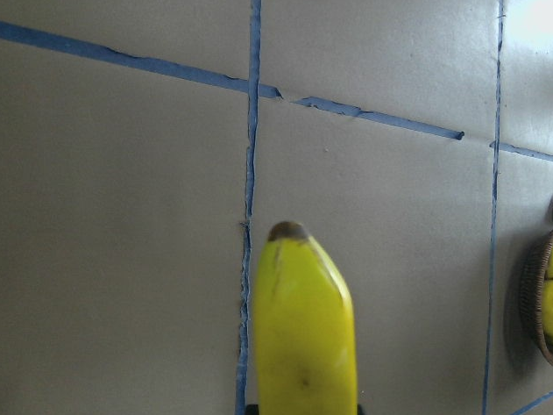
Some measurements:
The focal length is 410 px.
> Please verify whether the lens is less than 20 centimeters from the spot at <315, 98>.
No
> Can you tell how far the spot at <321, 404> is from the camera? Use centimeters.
Roughly 12.3 centimeters.
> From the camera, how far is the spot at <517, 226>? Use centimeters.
Looks like 60.3 centimeters.
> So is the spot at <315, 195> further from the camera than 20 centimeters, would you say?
Yes
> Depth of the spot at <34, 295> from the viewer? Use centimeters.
Looks like 24.3 centimeters.
